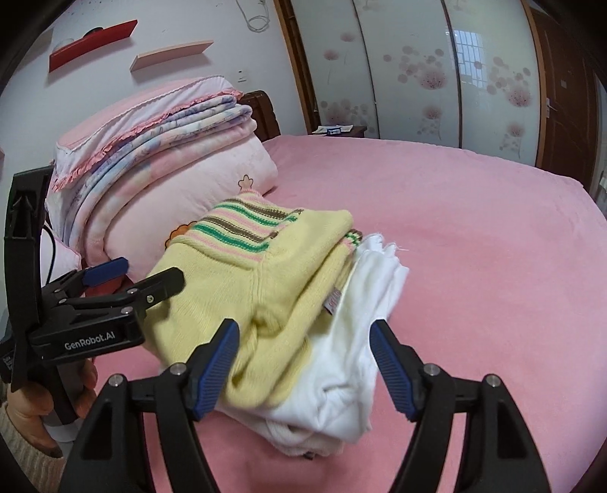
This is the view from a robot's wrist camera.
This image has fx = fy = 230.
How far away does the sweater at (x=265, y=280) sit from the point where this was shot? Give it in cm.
15.2 cm
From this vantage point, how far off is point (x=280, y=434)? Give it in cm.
13.2 cm
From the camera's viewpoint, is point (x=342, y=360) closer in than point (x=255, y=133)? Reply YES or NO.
YES
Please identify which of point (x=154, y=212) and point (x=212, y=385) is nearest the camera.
point (x=212, y=385)
